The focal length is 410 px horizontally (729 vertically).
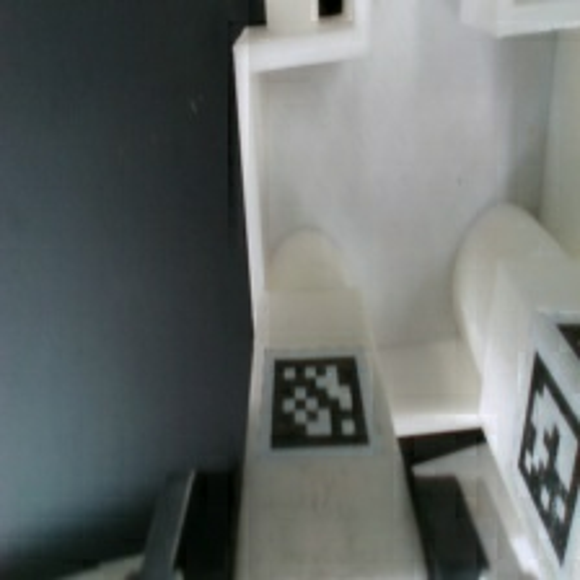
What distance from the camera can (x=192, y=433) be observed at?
169 mm

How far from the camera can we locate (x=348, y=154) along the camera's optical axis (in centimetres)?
14.2

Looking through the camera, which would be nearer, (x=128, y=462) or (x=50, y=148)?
(x=50, y=148)

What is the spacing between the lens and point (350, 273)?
0.497 feet

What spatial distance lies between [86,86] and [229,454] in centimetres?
9.4

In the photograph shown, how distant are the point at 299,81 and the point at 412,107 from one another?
0.039 meters

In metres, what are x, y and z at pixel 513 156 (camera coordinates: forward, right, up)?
(0.141, 0.075, 0.025)

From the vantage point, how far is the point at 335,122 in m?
0.139

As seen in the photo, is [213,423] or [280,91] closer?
[280,91]

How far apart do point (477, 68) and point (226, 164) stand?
0.281 ft

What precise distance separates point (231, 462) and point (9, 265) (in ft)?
0.310

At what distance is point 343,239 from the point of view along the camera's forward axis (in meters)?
0.149

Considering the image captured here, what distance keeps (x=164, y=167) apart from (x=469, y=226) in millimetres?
109

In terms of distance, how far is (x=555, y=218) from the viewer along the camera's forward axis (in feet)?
0.464

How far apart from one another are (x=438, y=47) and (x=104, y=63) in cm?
11.0

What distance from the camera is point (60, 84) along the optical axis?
0.453 ft

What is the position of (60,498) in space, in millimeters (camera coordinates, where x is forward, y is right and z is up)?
(177, -101, -52)

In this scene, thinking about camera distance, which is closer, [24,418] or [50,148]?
[50,148]

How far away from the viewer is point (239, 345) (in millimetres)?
159

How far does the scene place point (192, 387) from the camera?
0.164m

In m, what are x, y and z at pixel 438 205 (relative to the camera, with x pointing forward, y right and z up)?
(0.146, 0.051, 0.016)
